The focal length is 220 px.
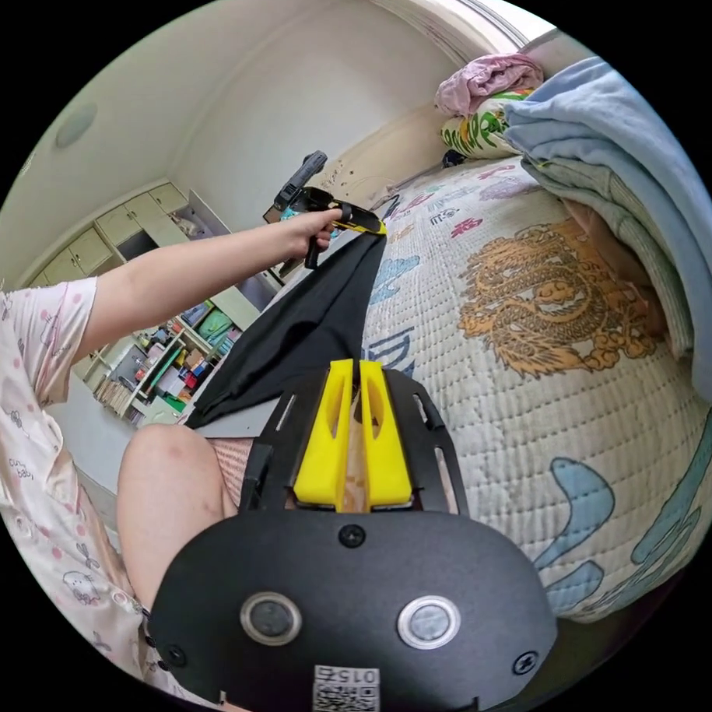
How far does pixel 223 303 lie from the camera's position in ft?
9.611

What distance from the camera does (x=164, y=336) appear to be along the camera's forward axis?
2391mm

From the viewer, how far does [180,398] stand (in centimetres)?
247.8

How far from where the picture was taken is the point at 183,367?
2646 mm
